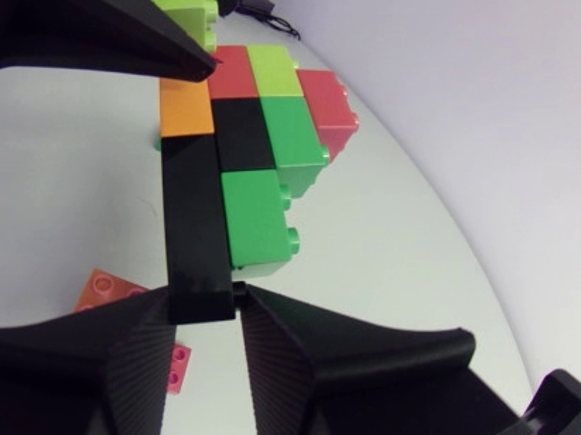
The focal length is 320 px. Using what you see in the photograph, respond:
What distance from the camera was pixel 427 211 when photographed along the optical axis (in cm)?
52.3

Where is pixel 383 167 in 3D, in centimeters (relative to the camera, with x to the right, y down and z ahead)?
(16.0, -8.1, 52.4)

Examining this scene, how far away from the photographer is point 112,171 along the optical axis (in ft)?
0.772

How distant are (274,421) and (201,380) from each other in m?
0.131

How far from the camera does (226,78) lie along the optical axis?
0.446 ft

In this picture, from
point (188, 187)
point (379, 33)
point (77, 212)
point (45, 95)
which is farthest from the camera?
point (379, 33)

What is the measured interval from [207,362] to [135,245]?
0.098m

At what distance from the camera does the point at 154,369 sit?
0.255ft

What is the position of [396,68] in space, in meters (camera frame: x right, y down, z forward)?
(0.252, -0.320, 0.637)

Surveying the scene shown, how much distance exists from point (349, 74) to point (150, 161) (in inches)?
24.42

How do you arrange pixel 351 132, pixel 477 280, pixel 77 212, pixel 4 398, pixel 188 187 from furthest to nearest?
pixel 477 280 > pixel 77 212 > pixel 351 132 > pixel 188 187 > pixel 4 398

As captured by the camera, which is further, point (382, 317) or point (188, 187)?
point (382, 317)

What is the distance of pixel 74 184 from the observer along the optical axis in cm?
20.8

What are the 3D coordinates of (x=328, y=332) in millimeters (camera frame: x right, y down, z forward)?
(9, 24, 65)

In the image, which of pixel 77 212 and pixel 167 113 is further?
pixel 77 212

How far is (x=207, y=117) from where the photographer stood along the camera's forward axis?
125mm

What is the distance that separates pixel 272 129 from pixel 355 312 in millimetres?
216

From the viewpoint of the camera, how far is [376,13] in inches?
24.99

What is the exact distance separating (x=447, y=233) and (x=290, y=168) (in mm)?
483

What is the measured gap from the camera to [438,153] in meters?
0.603

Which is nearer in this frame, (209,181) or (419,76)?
(209,181)

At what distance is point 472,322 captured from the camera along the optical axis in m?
0.409

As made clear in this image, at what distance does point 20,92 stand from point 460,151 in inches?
27.61
